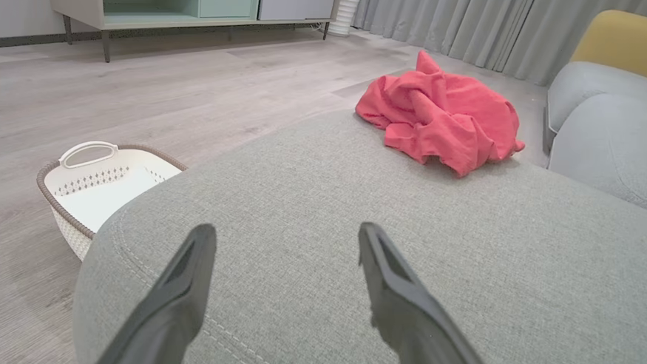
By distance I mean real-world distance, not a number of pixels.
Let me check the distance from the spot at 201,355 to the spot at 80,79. 152.7 centimetres
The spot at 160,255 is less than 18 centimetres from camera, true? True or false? false
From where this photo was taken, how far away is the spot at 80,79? 134.8 centimetres
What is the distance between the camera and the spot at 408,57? 315.7 centimetres
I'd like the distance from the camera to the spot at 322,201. 32.1 centimetres
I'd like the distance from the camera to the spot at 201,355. 21.3 centimetres
